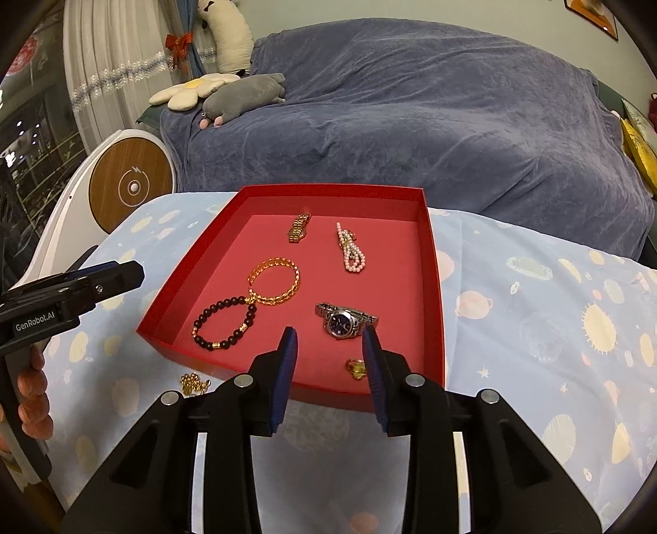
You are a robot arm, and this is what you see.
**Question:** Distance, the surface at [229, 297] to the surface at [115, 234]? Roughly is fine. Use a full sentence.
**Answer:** The surface at [229, 297] and the surface at [115, 234] are 16 inches apart.

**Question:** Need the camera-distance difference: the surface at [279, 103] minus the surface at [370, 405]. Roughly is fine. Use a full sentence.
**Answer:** The offset in depth of the surface at [279, 103] relative to the surface at [370, 405] is 35 inches.

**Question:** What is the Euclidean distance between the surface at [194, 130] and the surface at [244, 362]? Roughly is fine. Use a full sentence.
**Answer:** Measured point to point, the surface at [194, 130] and the surface at [244, 362] are 46 inches apart.

